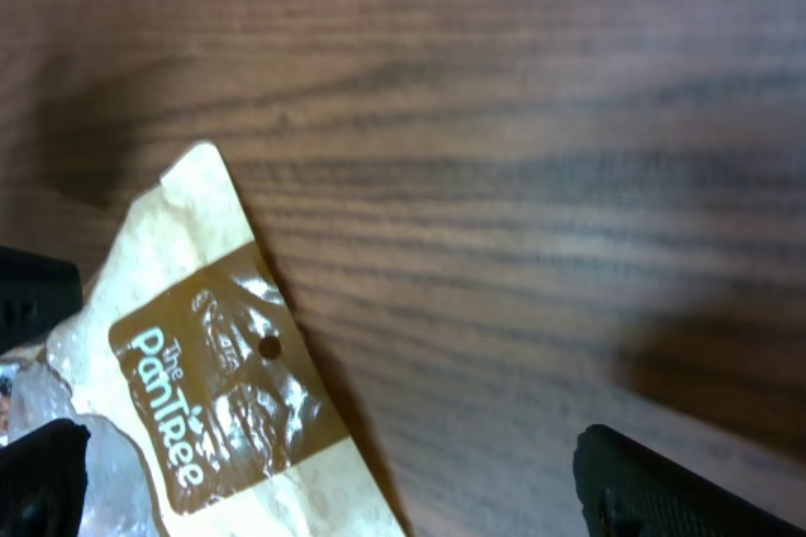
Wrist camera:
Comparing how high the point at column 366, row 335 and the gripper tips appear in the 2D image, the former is higher.
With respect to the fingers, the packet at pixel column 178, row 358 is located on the left.
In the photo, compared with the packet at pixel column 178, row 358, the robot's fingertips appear lower.
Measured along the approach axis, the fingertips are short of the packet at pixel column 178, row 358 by 6.2 cm.
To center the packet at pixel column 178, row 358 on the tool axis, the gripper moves 5.5 cm left and 2.3 cm down.
